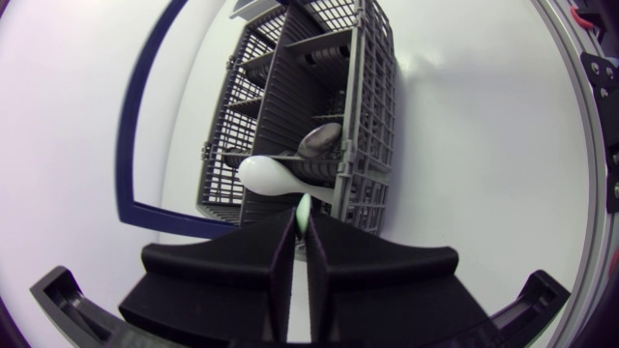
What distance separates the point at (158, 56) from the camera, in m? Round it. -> 0.55
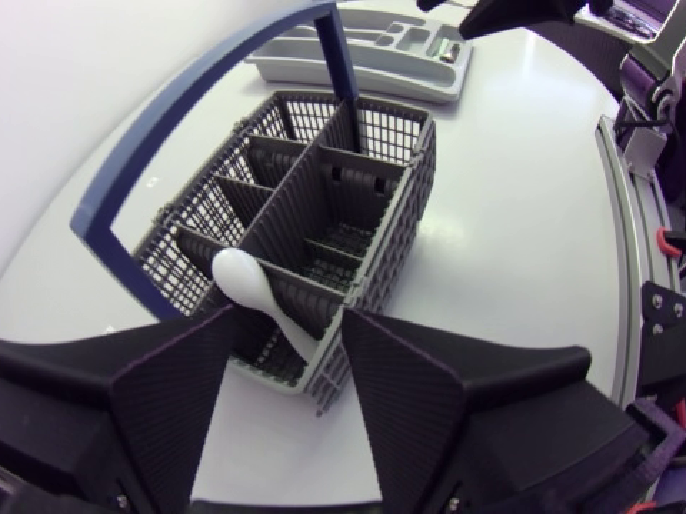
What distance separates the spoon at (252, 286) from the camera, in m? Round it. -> 0.18
